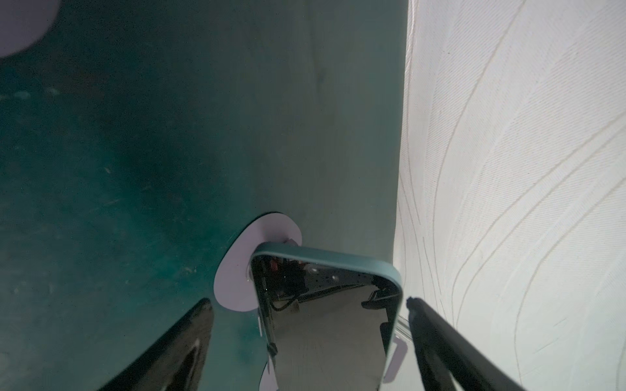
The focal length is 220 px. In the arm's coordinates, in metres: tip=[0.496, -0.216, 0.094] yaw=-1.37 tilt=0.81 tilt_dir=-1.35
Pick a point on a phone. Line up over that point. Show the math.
Phone: pixel (329, 296)
Where the gripper would land: (278, 287)
Gap right in the picture ≈ 0.012 m
Gap up in the picture ≈ 0.000 m
Picture right, in the arm's axes = (cos(yaw), sin(yaw)) = (cos(-1.37), sin(-1.37)) = (0.199, -0.980)
Picture up, in the arm's axes = (-sin(yaw), cos(yaw)) = (0.980, 0.199)
Move = gap right × picture right + gap up × picture up = 0.012 × (0.199, -0.980) + 0.000 × (0.980, 0.199) = (0.002, -0.012) m
Goal = tip + move = (0.496, -0.216) + (0.002, -0.012) = (0.498, -0.228) m
Distance to move = √(0.002² + (-0.012)²) = 0.012 m
Lined up before moving (within 0.02 m)? 0.012 < 0.02, so yes
